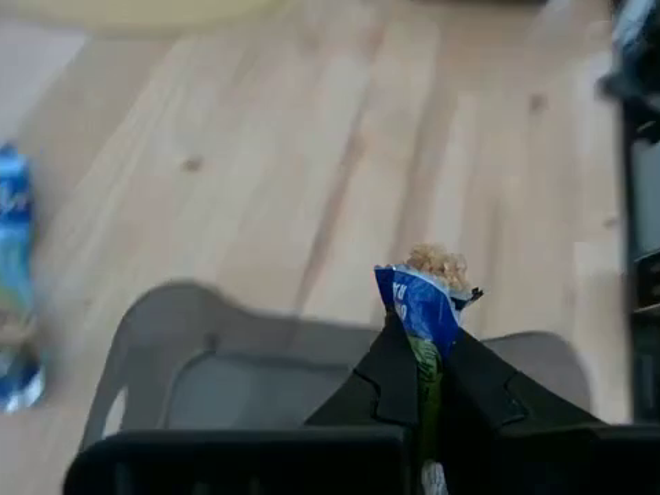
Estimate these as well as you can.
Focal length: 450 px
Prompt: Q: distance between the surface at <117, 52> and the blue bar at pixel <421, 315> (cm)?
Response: Around 32.4 cm.

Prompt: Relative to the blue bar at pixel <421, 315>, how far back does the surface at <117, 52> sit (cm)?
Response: Around 23.5 cm.

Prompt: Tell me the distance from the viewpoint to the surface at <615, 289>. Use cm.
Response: Around 32.2 cm.

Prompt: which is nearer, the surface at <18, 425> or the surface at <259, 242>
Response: The surface at <18, 425>.

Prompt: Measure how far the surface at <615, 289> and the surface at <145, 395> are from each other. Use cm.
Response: Around 32.9 cm.

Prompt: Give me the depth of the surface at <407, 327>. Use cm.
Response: Around 9.0 cm.

